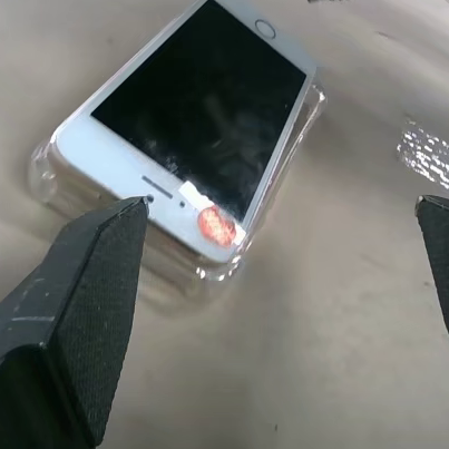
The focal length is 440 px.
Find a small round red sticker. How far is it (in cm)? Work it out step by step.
Location: (216, 227)
Edge pixels: (200, 212), (232, 241)
Size in pixels = √((232 − 200)² + (241 − 212)²) = 43 px
Real size ≈ 1.1 cm
Depth = focal length × real size ÷ size in pixels = 440 × 1.1 ÷ 43 = 11.3 cm
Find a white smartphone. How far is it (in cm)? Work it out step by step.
Location: (186, 129)
Edge pixels: (127, 62), (276, 165)
Size in pixels = √((276 − 127)² + (165 − 62)²) = 181 px
Real size ≈ 5.6 cm
Depth = focal length × real size ÷ size in pixels = 440 × 5.6 ÷ 181 = 13.6 cm
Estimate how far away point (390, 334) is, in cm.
12.3
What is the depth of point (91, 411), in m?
0.07
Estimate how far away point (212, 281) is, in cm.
11.0
